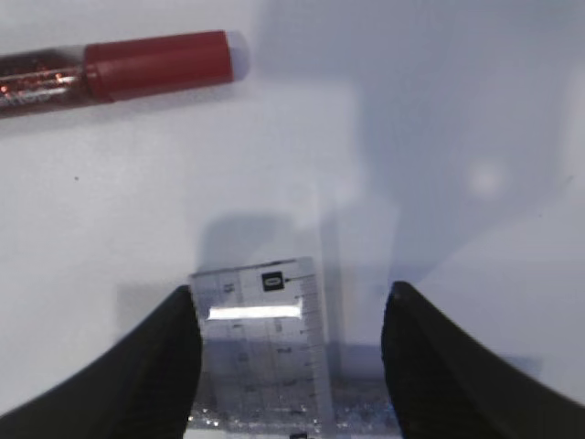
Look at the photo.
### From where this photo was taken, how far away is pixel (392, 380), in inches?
about 4.4 in

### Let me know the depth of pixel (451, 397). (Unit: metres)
about 0.077 m

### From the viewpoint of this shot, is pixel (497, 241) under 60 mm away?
nope

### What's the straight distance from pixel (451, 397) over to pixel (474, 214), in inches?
about 2.5 in

